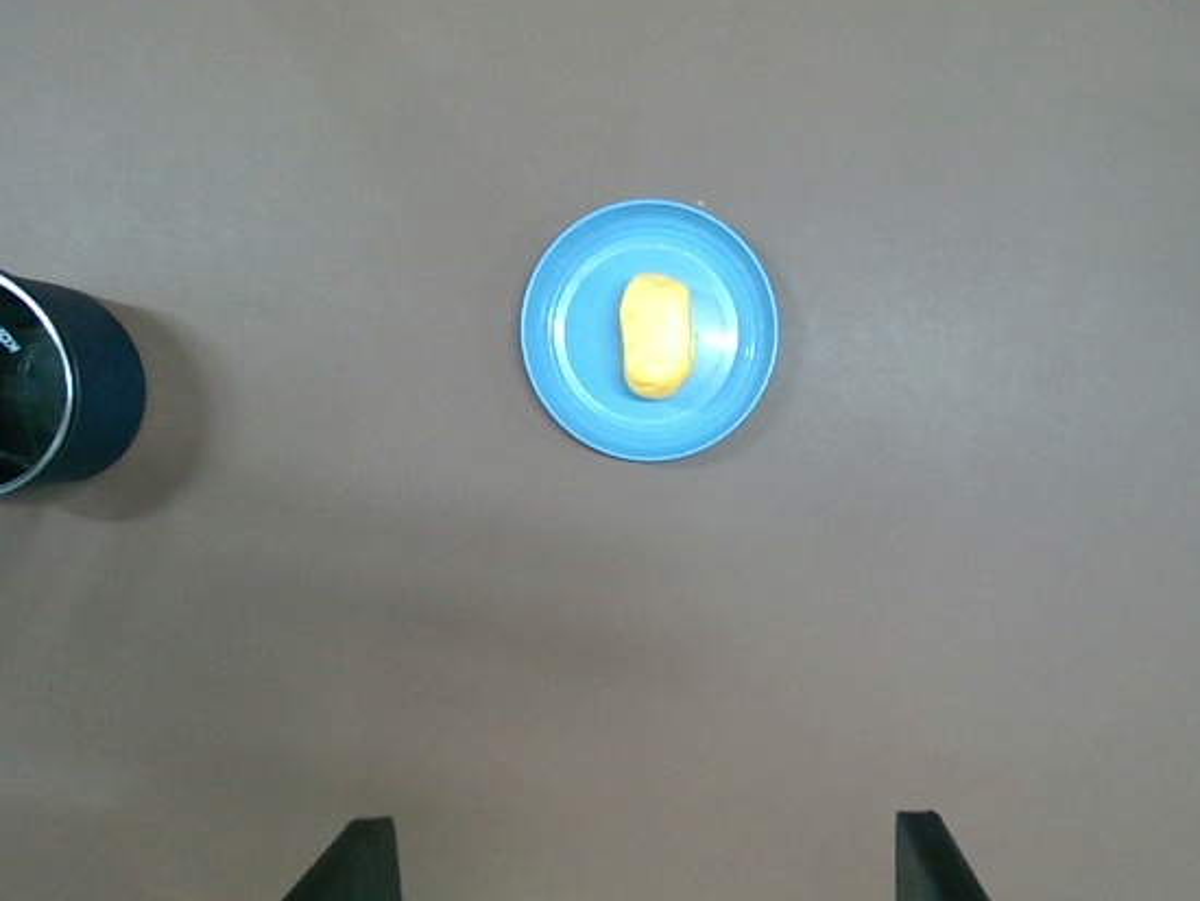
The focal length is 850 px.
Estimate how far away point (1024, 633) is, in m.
0.695
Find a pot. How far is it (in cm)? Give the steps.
Pixel: (77, 387)
Opposite edges: (73, 291), (73, 481)
Span in the image = 481 − 291 = 190 px
Actual span ≈ 14.4 cm
Depth = focal length × actual span / span in the image = 850 × 14.4 / 190 = 64.4 cm
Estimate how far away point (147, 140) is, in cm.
65.8
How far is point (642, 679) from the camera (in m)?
0.706
